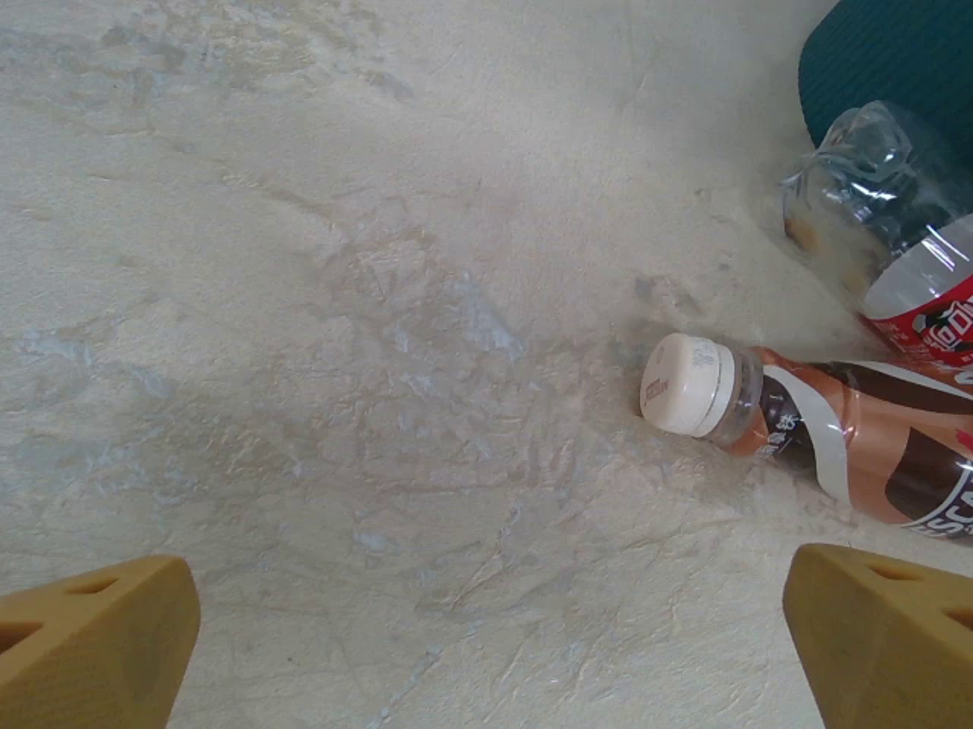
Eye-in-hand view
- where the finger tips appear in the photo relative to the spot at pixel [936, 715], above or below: above
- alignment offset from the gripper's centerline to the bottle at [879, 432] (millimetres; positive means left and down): -120, 26
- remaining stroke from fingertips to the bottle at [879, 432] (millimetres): 82
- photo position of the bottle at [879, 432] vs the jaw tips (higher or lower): higher
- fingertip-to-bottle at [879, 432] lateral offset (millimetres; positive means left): -120
